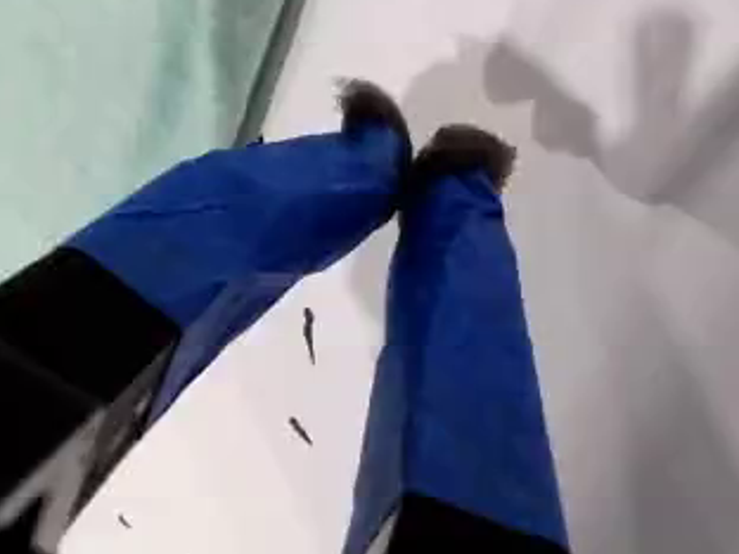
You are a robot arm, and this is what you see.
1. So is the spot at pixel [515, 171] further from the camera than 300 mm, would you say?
No.
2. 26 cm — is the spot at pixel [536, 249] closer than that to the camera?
Yes.
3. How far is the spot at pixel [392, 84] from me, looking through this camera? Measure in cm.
17.8
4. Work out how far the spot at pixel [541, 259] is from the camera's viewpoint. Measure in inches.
6.8
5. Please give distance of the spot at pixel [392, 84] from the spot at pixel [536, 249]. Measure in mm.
34
